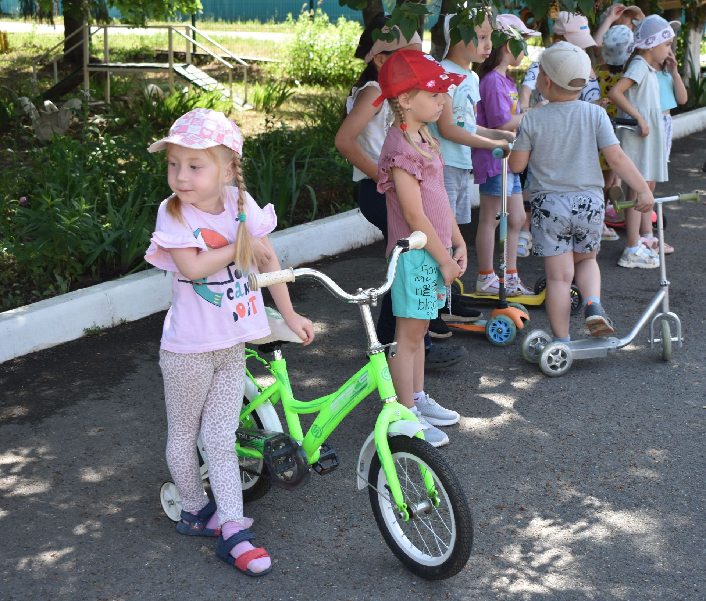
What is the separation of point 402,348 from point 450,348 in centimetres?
104

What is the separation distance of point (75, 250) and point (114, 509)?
2649 millimetres

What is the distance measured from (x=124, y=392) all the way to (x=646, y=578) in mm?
2799

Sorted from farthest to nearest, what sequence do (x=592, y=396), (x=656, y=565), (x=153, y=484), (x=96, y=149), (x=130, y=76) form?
1. (x=130, y=76)
2. (x=96, y=149)
3. (x=592, y=396)
4. (x=153, y=484)
5. (x=656, y=565)

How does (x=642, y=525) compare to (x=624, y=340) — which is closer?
(x=642, y=525)

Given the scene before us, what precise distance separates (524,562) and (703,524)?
0.80 meters

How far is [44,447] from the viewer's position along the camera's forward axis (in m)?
3.81

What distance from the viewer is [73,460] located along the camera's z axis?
3723mm

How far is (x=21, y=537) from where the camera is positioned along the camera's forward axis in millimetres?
3148

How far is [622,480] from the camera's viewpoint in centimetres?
357

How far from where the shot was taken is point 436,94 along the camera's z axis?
3.48m

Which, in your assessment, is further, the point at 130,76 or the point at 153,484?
the point at 130,76

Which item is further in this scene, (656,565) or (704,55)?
(704,55)

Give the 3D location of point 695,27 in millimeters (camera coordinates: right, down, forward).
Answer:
(5820, -4645, 13609)

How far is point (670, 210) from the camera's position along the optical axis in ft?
26.9

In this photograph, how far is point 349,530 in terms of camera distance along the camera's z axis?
323 cm

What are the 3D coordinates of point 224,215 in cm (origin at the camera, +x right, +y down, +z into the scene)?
(-46, -30, 285)

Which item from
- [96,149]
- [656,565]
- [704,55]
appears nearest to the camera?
[656,565]

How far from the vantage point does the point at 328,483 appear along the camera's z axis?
358 cm

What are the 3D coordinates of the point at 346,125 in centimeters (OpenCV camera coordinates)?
(-3, -93, 425)

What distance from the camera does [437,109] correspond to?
11.5 ft

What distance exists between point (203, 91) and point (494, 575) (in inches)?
410

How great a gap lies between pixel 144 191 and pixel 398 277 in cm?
342
